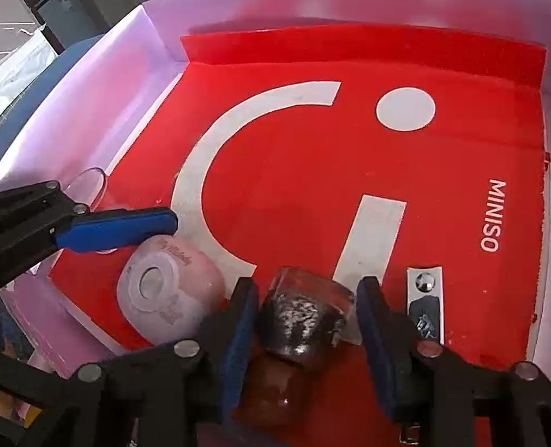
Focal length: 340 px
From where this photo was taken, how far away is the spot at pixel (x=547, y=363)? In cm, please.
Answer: About 8.5 centimeters from the camera.
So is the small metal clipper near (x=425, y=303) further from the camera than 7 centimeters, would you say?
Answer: Yep.
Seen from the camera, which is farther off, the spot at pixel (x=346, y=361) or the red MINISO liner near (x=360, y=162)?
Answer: The red MINISO liner near (x=360, y=162) is farther.
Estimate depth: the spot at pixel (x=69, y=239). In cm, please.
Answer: 12.9 centimeters, roughly.
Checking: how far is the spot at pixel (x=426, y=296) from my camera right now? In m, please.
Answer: Depth: 0.105 meters.
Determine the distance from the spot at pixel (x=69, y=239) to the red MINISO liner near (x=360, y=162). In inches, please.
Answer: roughly 5.5 inches
